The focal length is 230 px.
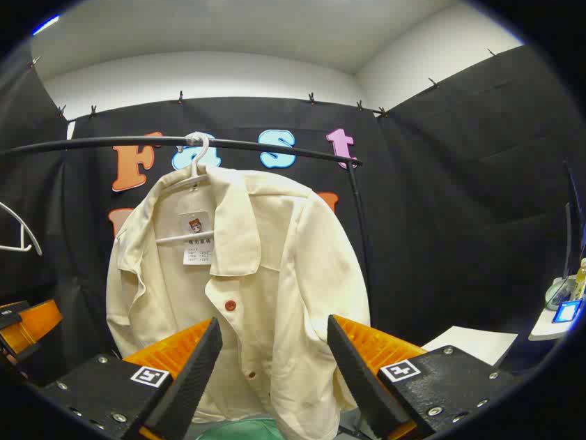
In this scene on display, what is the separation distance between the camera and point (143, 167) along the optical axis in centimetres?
87.6

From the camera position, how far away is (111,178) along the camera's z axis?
792 millimetres

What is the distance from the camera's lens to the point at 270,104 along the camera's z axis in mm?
1165

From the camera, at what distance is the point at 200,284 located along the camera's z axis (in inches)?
13.32

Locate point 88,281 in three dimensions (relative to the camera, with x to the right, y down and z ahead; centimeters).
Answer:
(-93.4, 33.4, 66.3)

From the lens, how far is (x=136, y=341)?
0.26 metres

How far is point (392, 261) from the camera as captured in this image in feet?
4.08

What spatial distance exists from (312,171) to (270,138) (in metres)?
0.31

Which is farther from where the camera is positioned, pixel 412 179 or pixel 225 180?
pixel 412 179

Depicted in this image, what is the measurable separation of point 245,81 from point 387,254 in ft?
6.62

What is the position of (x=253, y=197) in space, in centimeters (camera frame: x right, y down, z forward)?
(-5.6, -3.7, 31.7)

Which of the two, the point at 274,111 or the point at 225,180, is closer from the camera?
the point at 225,180

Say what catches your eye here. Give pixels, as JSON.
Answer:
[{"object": "square marker", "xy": [400, 370]}]

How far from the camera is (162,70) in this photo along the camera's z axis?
1.23m

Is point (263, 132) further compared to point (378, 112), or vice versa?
point (378, 112)

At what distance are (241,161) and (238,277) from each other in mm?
912

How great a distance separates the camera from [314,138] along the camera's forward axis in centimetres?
121.4

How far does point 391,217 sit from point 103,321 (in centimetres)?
171.5
